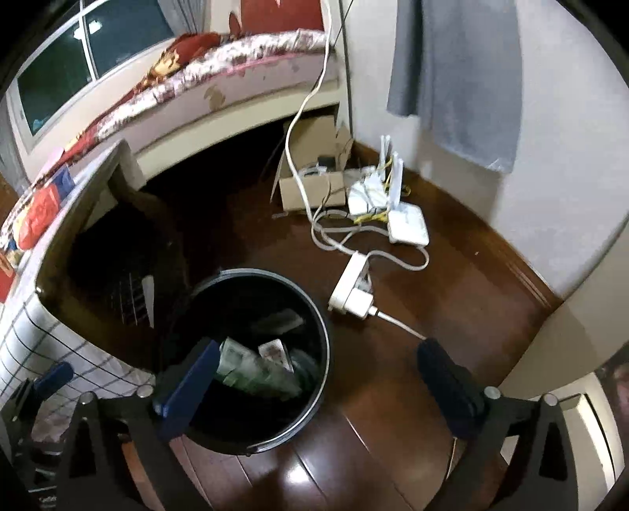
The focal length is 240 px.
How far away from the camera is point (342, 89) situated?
68.6 cm

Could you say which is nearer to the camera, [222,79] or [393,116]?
[222,79]

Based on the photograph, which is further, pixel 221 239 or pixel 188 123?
pixel 221 239

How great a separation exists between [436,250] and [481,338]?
0.264m

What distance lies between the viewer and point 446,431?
34.6 centimetres

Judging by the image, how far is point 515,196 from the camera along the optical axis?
0.409 meters

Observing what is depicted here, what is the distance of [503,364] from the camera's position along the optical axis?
389mm

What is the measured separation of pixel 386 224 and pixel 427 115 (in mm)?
336

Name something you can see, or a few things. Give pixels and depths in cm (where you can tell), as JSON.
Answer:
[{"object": "cardboard box", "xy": [311, 185], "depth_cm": 67.9}, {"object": "green carton", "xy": [252, 375]}, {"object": "white router", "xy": [407, 226], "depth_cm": 60.4}, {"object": "red-and-white carton", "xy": [275, 351], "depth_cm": 41.0}, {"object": "bin", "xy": [324, 334], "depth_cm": 25.5}, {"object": "power strip", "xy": [354, 291], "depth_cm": 48.9}]

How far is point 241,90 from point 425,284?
2.410 feet

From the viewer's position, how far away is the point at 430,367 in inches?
3.55

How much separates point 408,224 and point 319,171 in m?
0.378

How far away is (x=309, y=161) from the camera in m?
0.847

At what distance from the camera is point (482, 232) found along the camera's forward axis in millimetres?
547

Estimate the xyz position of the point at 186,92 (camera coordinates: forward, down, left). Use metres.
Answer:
(0.449, -0.486, 0.354)

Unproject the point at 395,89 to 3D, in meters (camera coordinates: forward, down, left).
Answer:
(0.373, -0.372, -0.161)

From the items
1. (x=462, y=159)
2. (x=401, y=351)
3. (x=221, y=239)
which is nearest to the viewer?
(x=401, y=351)

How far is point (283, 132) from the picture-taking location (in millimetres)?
815
